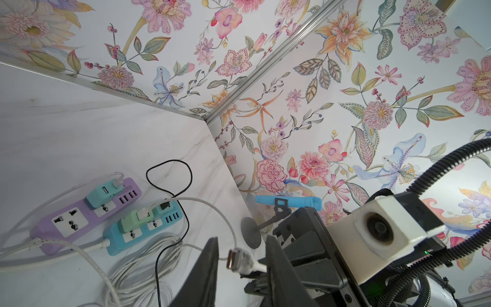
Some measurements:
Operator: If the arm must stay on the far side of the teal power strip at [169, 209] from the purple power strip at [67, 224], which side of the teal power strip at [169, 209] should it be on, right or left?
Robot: Right.
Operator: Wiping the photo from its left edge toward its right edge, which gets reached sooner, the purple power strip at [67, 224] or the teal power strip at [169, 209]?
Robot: The purple power strip.
